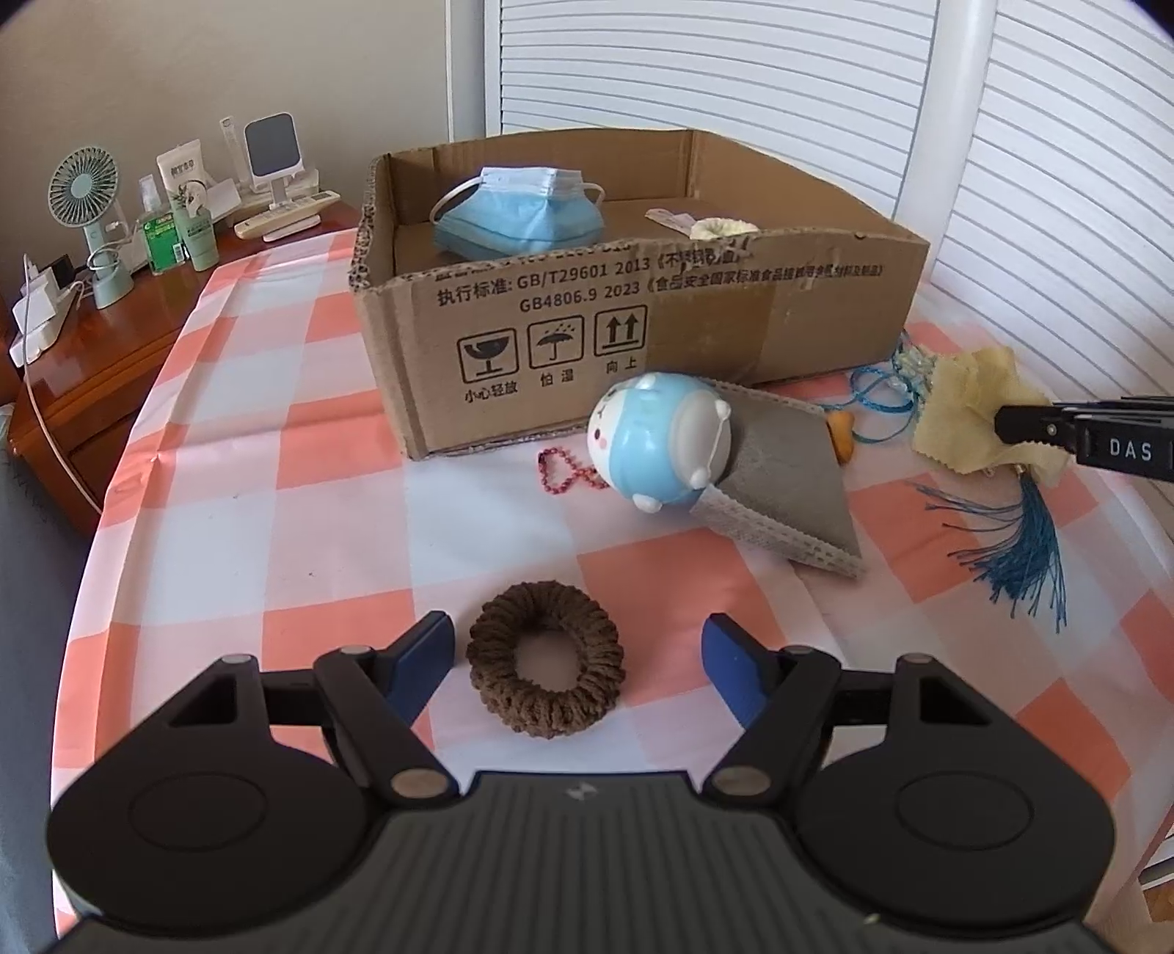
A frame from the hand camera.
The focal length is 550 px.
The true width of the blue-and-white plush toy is 2 in.
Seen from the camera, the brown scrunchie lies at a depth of 6 in.
